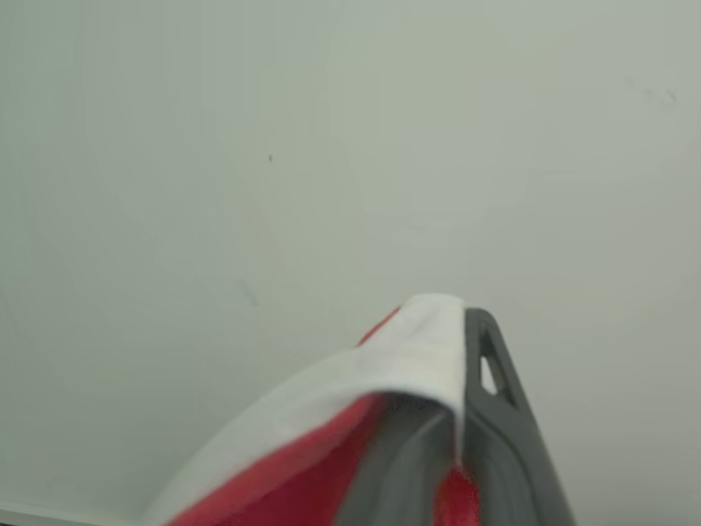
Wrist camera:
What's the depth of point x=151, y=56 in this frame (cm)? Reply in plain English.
Looking through the camera, point x=151, y=56 is about 61.1 centimetres away.
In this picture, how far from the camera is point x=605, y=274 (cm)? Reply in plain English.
The range from the camera to point x=605, y=274 is 63.9 centimetres.
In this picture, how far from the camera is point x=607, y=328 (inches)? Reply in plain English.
Seen from the camera, point x=607, y=328 lies at a depth of 25.3 inches.
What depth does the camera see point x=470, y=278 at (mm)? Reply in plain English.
Relative to the camera, point x=470, y=278 sits at a depth of 655 millimetres.
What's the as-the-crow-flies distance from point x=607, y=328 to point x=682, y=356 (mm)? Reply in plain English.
The vector from point x=607, y=328 to point x=682, y=356 has a length of 119 millimetres.
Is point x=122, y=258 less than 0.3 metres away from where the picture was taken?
No.
